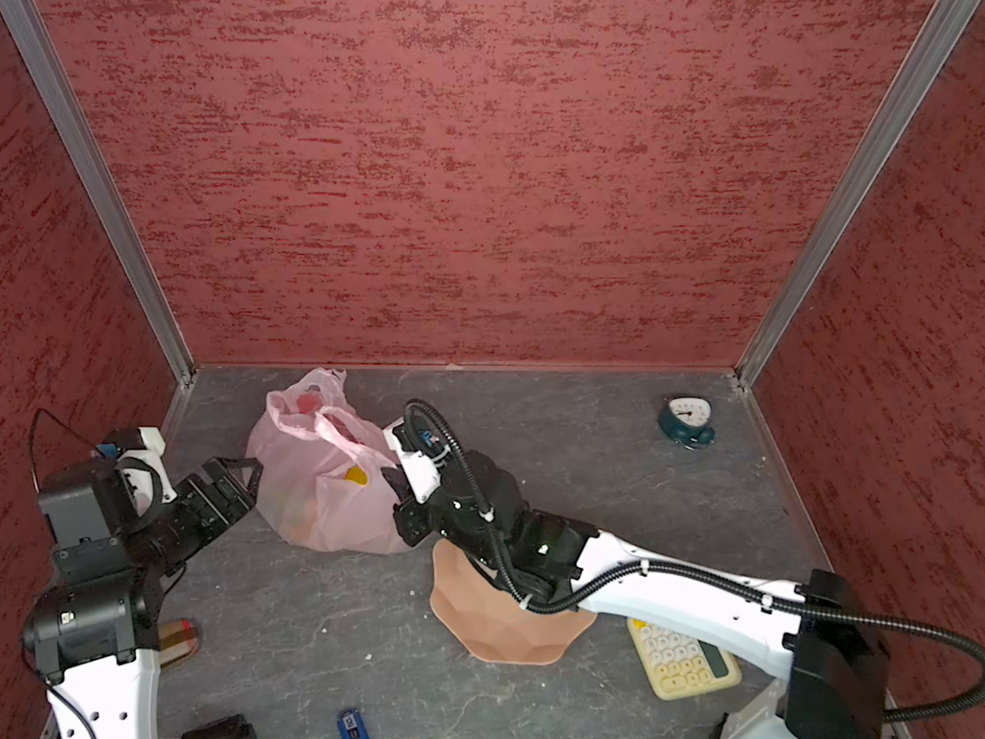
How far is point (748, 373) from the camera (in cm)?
126.0
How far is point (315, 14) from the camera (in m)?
0.769
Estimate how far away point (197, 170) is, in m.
0.940
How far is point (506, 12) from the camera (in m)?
0.762
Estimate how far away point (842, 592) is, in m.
0.454
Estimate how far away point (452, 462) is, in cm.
58.3
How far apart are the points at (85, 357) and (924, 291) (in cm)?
125.1
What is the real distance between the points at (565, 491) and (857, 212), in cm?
65.9
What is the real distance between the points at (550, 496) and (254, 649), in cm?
54.3
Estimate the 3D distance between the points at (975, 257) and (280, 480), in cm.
98.2
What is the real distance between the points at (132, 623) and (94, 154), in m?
0.790
